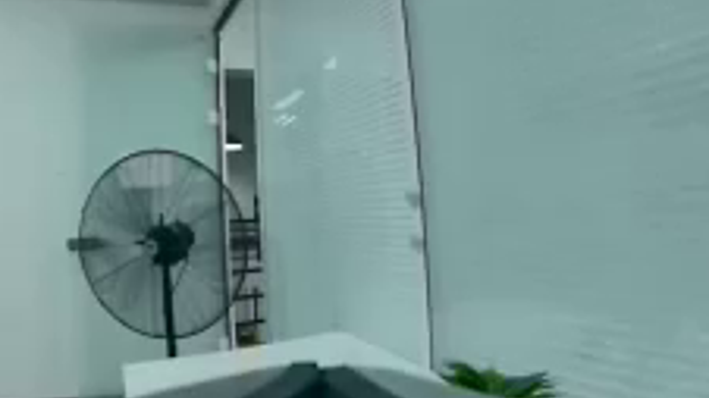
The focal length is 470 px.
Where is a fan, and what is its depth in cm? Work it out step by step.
Location: (158, 217)
Endpoints: (91, 194), (233, 293)
Apparent size = sqrt((233 - 91)**2 + (293 - 194)**2) = 173 px
Actual size ~ 73.2 cm
Depth = focal length * actual size / apparent size = 470 * 73.2 / 173 = 198.9 cm
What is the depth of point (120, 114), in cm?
263.3
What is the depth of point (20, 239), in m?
2.277
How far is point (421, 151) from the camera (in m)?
0.997
